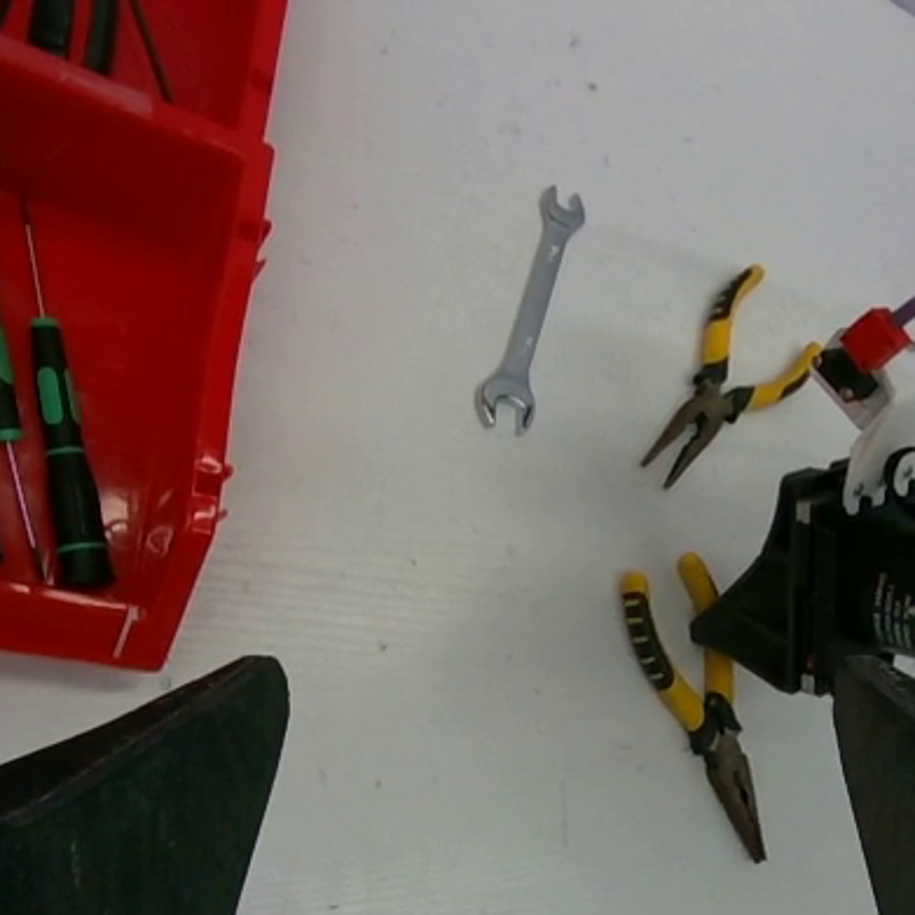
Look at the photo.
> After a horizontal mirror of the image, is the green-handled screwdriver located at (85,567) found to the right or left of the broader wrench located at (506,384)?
right
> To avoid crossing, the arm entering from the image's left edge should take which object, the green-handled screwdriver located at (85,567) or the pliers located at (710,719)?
the green-handled screwdriver
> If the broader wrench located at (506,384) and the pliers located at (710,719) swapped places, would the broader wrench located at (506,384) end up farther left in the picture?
no
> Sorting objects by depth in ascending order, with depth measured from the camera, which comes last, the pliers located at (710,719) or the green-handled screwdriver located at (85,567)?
the pliers
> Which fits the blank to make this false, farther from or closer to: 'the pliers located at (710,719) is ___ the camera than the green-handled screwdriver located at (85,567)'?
closer to
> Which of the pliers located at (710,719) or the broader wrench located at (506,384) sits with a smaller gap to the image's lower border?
the pliers
